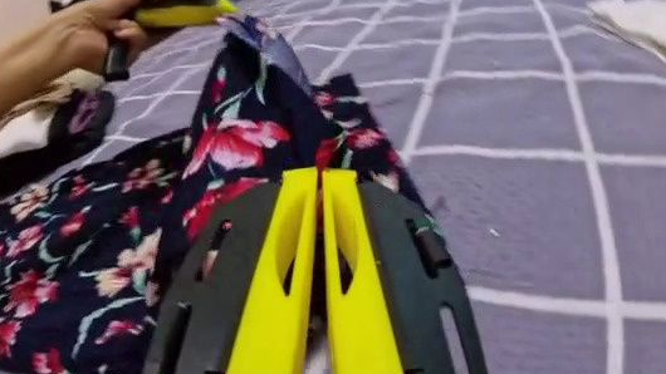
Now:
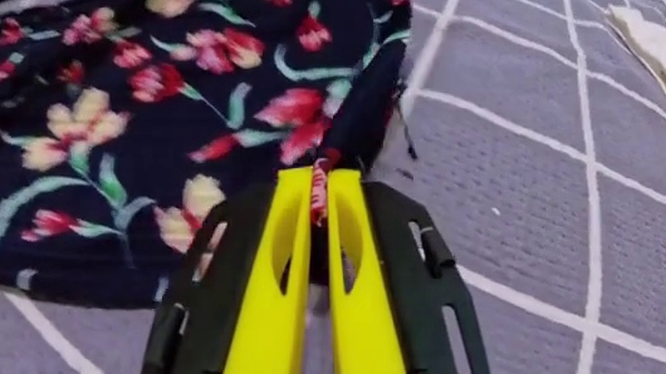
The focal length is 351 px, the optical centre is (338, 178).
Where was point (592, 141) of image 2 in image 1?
[589, 137]
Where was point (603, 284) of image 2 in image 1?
[622, 264]
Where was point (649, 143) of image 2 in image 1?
[652, 116]
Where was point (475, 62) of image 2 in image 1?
[464, 109]
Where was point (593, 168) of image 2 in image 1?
[594, 161]
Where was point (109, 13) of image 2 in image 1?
[156, 162]
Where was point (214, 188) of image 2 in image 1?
hidden
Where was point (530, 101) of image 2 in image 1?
[520, 124]
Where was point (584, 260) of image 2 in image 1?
[596, 248]
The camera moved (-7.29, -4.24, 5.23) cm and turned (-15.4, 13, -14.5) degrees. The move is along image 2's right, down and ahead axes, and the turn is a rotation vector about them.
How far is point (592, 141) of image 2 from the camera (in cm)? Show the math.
Match in image 1: (589, 137)
Lens distortion: too large to triangulate
Depth by eye ≈ 36.6 cm
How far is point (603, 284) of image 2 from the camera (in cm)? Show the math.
Match in image 1: (622, 264)
Lens distortion: too large to triangulate
Depth by eye ≈ 26.0 cm
